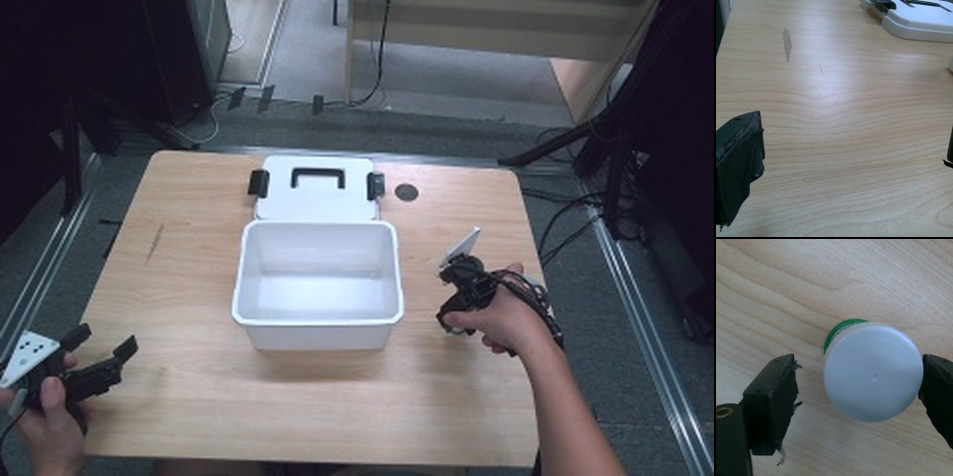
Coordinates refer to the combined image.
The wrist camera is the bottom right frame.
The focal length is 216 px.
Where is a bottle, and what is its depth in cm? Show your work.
Position in the image: (871, 369)
Endpoints: (873, 322), (873, 421)
Apparent size = 421 - 322 = 99 px
Actual size: about 4.1 cm
Depth = focal length * actual size / apparent size = 216 * 4.1 / 99 = 8.9 cm
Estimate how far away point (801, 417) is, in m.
0.143
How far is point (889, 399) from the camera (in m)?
0.088
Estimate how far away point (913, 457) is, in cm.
15.7
